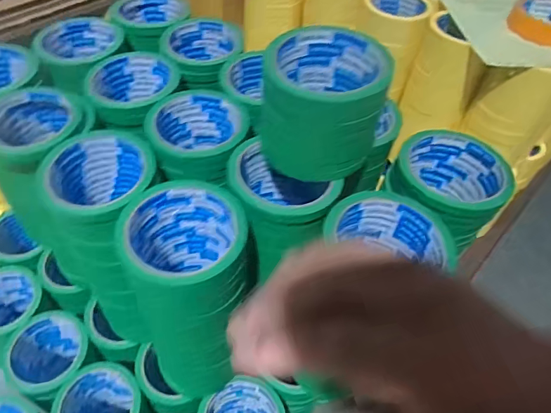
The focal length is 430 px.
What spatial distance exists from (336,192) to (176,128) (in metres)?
0.179

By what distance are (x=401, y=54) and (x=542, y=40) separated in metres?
0.171

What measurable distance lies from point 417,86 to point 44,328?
2.017 feet

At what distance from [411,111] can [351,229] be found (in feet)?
1.343

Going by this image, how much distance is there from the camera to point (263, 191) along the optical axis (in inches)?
17.00

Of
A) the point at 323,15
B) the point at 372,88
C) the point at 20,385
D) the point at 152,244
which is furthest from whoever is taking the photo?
the point at 323,15

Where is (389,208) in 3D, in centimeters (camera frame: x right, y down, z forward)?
(9.0, 0.1, 35.0)

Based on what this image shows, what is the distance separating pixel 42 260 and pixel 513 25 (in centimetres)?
70.2

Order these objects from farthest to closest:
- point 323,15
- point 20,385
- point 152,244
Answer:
point 323,15 → point 20,385 → point 152,244

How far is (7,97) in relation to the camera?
389 mm

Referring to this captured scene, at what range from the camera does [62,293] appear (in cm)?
53.4

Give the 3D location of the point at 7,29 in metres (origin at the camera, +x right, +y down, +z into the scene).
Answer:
(-0.292, -0.192, 0.455)

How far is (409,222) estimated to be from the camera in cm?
34.7

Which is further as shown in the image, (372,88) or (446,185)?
(446,185)

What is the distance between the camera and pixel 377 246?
37.8cm

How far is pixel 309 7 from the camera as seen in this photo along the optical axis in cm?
69.1

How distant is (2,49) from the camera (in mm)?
449

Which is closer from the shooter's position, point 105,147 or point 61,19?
point 105,147

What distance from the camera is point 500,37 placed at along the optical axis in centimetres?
59.7

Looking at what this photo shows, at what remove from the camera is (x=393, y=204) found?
34.8cm

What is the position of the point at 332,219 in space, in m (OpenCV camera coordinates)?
(0.042, 0.010, 0.323)

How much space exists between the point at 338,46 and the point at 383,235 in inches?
6.27

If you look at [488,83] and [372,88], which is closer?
[372,88]
